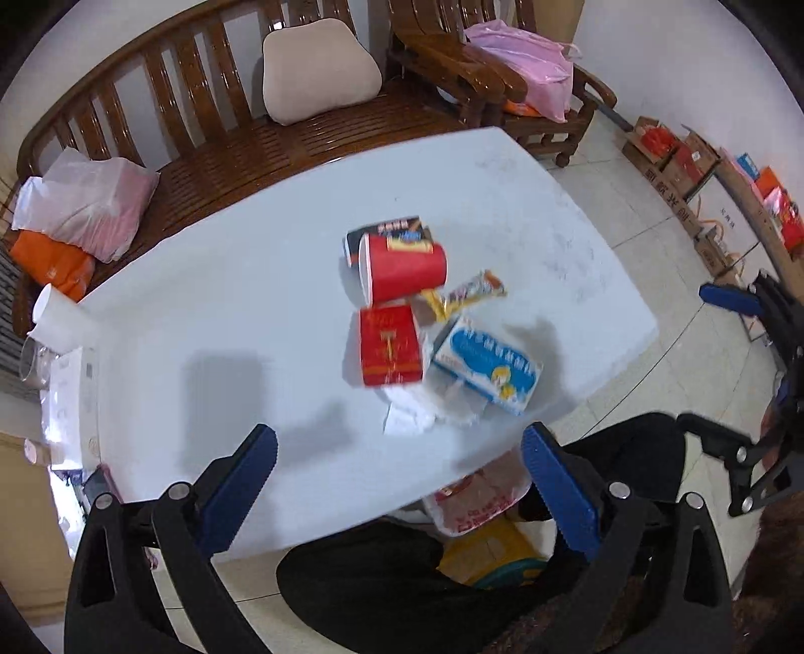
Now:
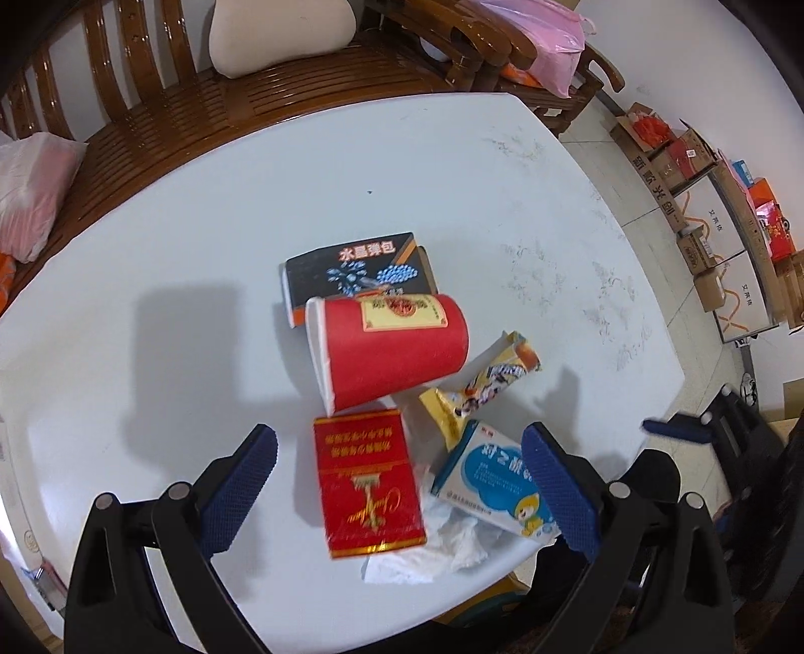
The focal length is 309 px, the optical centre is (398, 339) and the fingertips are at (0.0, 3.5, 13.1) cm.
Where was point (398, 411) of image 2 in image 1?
[409, 306]
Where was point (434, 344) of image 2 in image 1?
[425, 260]
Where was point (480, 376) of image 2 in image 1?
[462, 292]
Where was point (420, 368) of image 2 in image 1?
[418, 273]
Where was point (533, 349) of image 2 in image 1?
[498, 277]
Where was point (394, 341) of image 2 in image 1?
[404, 257]
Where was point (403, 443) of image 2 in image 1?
[411, 319]
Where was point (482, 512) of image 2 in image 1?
[466, 372]
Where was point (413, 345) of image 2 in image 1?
[415, 261]
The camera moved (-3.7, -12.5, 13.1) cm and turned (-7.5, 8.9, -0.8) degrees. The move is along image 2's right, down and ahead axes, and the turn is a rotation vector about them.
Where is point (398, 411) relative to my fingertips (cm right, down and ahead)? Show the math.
Same point in image 1: (409, 306)
Lens distortion: small
With the camera's turn undone = (409, 306) rotated by (7.5, -8.9, 0.8) degrees = (361, 264)
Parallax in y = 264 − 411 = -147 px
Pixels from centre = 264 − 339 = -75 px
Depth = (focal length × move down − pixels from centre × move ahead) ÷ parallax = (309 × (-12.5) − (-75) × 13.1) ÷ (-147) = (-3862.5 − (-982.5)) ÷ (-147) = -2880 ÷ (-147) = 19.6 cm
Right of the camera = (x − centre x) × depth ÷ focal length = (398 − 398) × 19.6 ÷ 309 = 0.0 cm
Down from the camera = (y − centre y) × depth ÷ focal length = (411 − 339) × 19.6 ÷ 309 = 4.6 cm
From the fingertips = (right, down, depth) − fingertips = (0.0, 4.6, 19.6) − (0.0, 3.5, 13.1) = (0.0, 1.1, 6.5) cm
Between the fingers? no
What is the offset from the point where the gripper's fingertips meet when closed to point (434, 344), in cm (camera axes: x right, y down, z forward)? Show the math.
Same point in image 1: (425, 260)
Lens distortion: small
With the camera's turn undone = (425, 260) rotated by (7.5, -8.9, 0.8) degrees = (378, 215)
Parallax in y = 215 − 344 = -129 px
Pixels from centre = 215 − 339 = -124 px
Depth = (focal length × move down − pixels from centre × move ahead) ÷ parallax = (309 × (-12.5) − (-124) × 13.1) ÷ (-129) = (-3862.5 − (-1624.4)) ÷ (-129) = -2238.1 ÷ (-129) = 17.3 cm
Right of the camera = (x − centre x) × depth ÷ focal length = (434 − 398) × 17.3 ÷ 309 = 2.0 cm
Down from the camera = (y − centre y) × depth ÷ focal length = (344 − 339) × 17.3 ÷ 309 = 0.3 cm
From the fingertips = (right, down, depth) − fingertips = (2.0, 0.3, 17.3) − (0.0, 3.5, 13.1) = (2.0, -3.2, 4.2) cm
Between the fingers? no
